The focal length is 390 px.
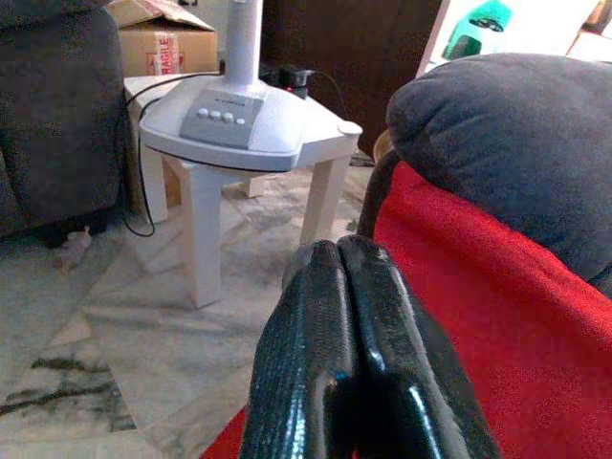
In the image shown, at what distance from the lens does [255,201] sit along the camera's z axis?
1.080m

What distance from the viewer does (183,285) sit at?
83.6 cm

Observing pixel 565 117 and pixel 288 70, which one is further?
pixel 288 70

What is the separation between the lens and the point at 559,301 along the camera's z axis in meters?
0.258

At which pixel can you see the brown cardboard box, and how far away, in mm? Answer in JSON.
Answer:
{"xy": [161, 40], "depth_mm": 799}

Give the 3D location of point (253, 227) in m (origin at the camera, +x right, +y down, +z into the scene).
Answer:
(-0.144, -0.005, 1.000)

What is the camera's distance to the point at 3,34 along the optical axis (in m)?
0.559

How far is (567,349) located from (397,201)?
0.164m

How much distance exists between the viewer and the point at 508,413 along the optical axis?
255mm

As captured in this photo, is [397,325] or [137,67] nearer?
[397,325]

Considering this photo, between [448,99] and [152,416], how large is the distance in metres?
0.652

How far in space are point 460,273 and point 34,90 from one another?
701mm

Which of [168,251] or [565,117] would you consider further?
[168,251]

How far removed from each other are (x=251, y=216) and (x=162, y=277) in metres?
0.287

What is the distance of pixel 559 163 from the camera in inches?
11.17

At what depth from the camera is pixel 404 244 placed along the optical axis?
0.325 m

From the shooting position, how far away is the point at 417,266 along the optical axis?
1.022ft

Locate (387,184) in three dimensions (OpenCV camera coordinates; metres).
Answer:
(0.082, -0.047, 0.405)
